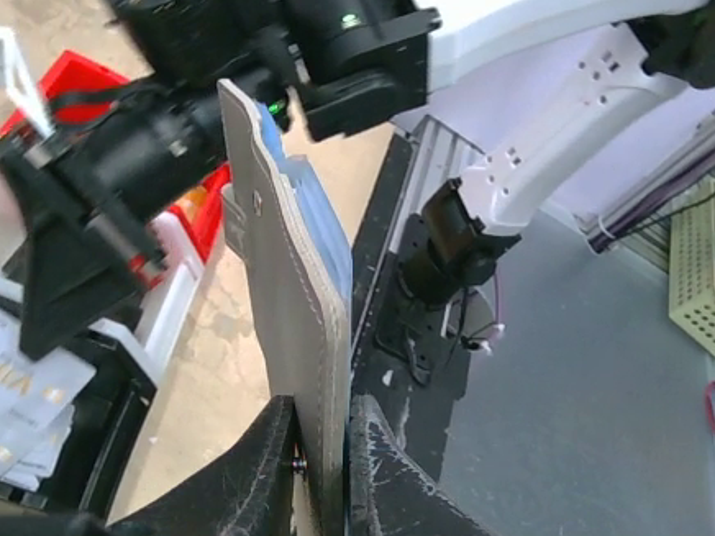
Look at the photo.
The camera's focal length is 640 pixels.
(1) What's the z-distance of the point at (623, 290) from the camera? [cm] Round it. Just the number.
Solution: 90
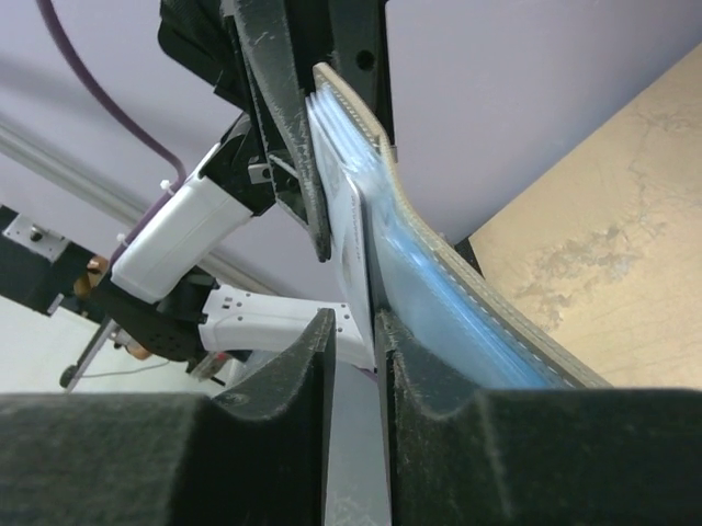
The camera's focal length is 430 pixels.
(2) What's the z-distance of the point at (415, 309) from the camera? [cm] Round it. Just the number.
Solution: 13
